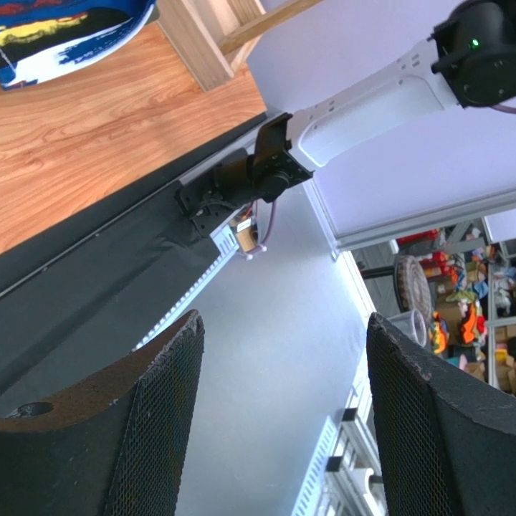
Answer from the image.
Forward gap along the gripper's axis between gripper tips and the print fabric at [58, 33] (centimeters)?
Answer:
29.8
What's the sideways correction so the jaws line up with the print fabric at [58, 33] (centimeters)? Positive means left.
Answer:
+18.7
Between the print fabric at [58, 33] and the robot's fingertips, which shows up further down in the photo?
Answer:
the robot's fingertips
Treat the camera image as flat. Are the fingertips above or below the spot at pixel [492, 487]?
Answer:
above
